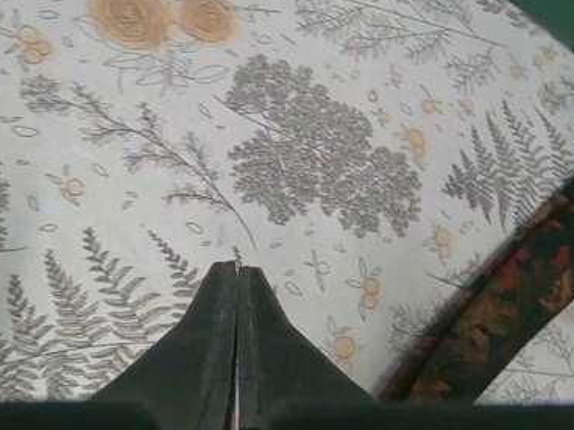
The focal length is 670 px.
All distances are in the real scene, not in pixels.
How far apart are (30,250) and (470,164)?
0.866 feet

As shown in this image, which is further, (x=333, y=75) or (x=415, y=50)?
(x=415, y=50)

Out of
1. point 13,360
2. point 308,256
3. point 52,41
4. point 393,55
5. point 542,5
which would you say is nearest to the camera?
point 13,360

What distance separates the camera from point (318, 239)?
350 mm

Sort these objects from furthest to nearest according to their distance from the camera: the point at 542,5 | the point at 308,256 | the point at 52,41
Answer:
1. the point at 542,5
2. the point at 308,256
3. the point at 52,41

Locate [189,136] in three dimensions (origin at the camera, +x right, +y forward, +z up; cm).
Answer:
(-4.7, 32.3, 3.8)

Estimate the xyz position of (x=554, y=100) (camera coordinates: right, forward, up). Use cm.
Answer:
(18.4, 46.9, 7.9)

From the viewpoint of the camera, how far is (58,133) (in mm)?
290

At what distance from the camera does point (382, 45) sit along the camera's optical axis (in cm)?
39.7

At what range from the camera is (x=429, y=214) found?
391mm

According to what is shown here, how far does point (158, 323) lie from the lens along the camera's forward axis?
0.298 meters

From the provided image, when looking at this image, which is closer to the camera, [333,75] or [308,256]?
[308,256]

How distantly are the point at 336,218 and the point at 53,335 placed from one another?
6.12 inches

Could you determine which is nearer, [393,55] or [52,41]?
[52,41]

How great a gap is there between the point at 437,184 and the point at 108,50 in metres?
0.202

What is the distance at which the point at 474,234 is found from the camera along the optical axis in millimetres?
406

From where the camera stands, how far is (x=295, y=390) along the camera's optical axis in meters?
0.083

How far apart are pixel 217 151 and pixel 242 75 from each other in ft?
0.148

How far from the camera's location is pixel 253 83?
13.63 inches

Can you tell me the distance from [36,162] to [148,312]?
0.082 metres

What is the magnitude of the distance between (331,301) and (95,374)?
0.408ft

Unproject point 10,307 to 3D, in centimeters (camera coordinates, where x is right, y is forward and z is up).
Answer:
(-11.3, 26.8, -3.8)

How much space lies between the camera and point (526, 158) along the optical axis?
17.42 inches
